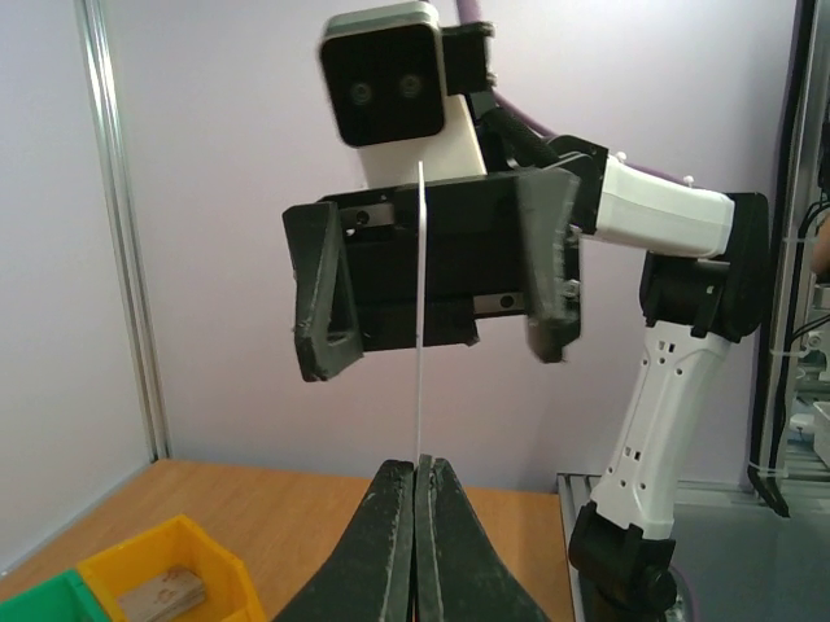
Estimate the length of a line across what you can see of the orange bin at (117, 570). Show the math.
Physical size: about 18.1 cm
Edges: (77, 568), (244, 568)
Size in the image = 244 - 77 = 167 px
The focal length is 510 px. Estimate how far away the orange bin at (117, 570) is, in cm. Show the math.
Depth = focal length * physical size / size in the image = 510 * 18.1 / 167 = 55.3 cm
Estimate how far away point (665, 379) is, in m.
0.449
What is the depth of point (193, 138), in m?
0.796
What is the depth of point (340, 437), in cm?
86.4
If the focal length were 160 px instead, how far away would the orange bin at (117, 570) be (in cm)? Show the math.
Depth = focal length * physical size / size in the image = 160 * 18.1 / 167 = 17.3 cm
